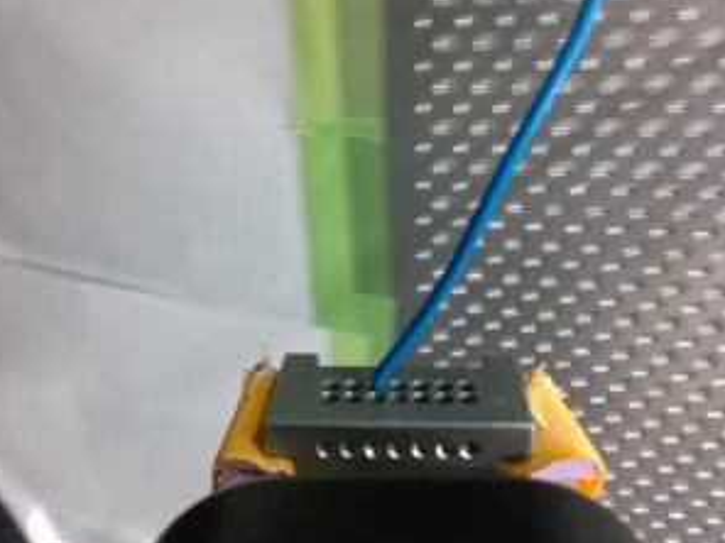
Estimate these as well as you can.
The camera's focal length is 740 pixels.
the spot at pixel <94, 512> or the spot at pixel <522, 253> farther away ... the spot at pixel <94, 512>
the perforated metal table at pixel <723, 287> z distance from camera ... 14.2 inches
depth reading for the spot at pixel <89, 228> ... 19.4 inches
the spot at pixel <691, 483> distance from viewpoint ... 16.1 inches
